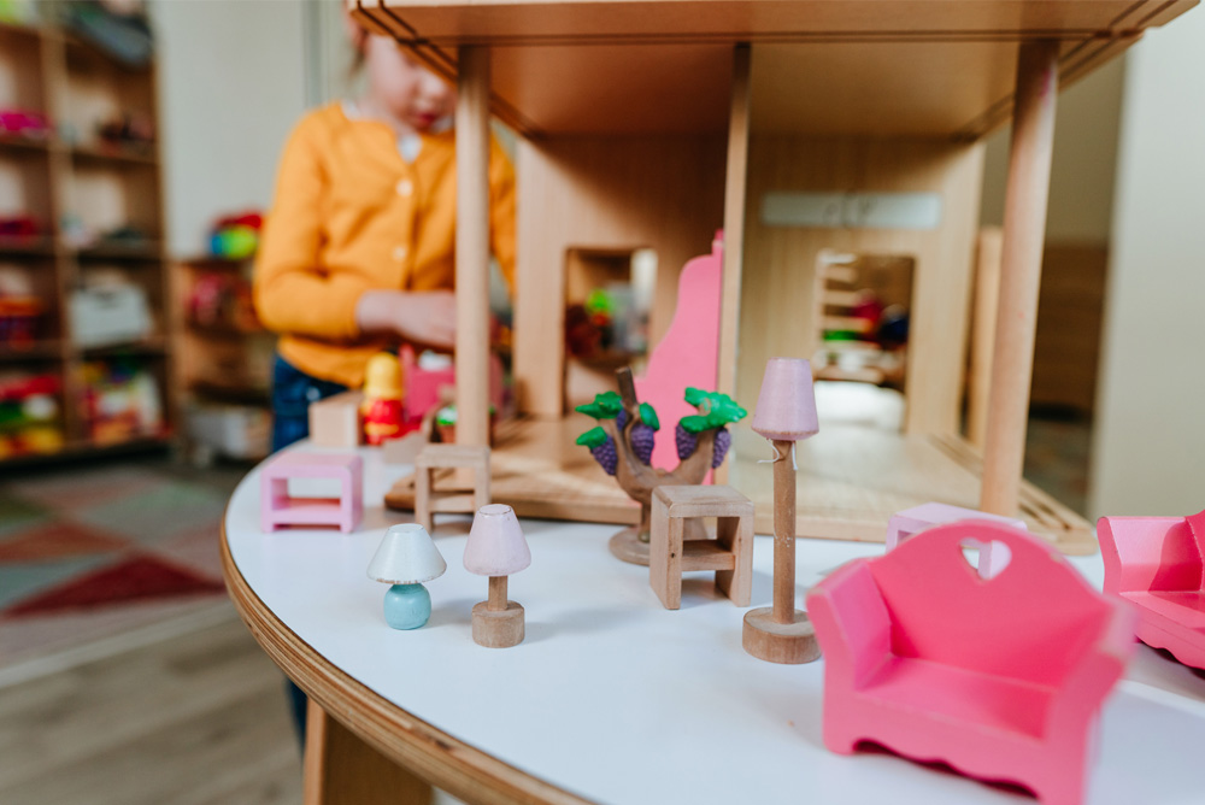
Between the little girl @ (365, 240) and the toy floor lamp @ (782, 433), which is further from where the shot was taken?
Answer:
the little girl
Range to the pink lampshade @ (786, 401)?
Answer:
around 424 millimetres
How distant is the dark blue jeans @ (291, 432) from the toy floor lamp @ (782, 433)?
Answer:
around 621 millimetres
